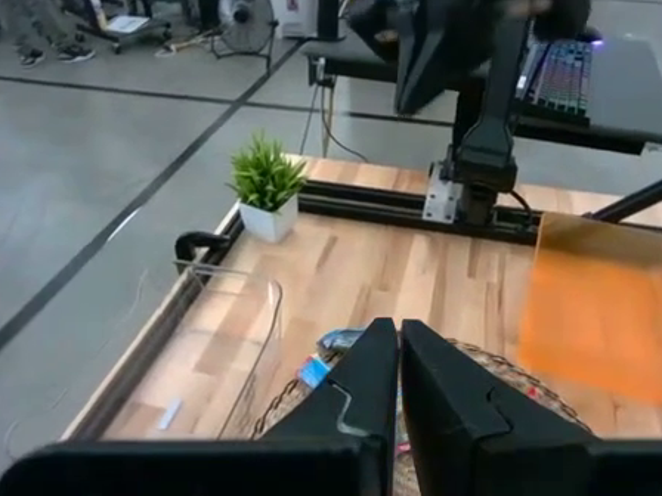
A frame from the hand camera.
### Is the spot at (370, 470) in front of the small potted plant at (266, 173), as seen from the camera? (yes/no)
yes

### Estimate the camera's range to the spot at (272, 14). Give it in meters. No need to be exact.
3.7 m

### Who's closer to the camera, the spot at (132, 24) or the spot at (305, 390)?
the spot at (305, 390)

### Where along the depth axis is the spot at (248, 49), counting from the camera? Give it in meters. No need to be exact.
3.8 m

### Does the spot at (24, 25) lie beyond 2.1 m of the camera? (yes/no)
yes

